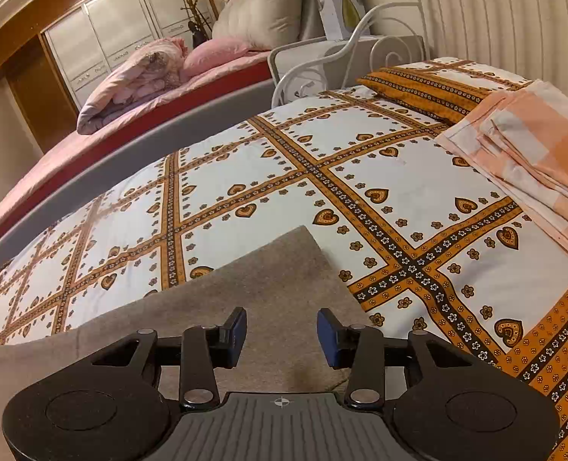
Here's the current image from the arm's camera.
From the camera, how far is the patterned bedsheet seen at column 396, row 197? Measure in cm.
approx. 29.8 cm

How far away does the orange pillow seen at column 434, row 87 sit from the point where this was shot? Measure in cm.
approx. 43.1 cm

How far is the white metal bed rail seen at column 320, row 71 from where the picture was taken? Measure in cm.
approx. 68.0 cm

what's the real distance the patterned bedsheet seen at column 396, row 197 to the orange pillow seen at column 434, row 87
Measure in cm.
approx. 31.4 cm

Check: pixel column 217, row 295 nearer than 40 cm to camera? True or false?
true

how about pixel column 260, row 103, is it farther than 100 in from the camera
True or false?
false

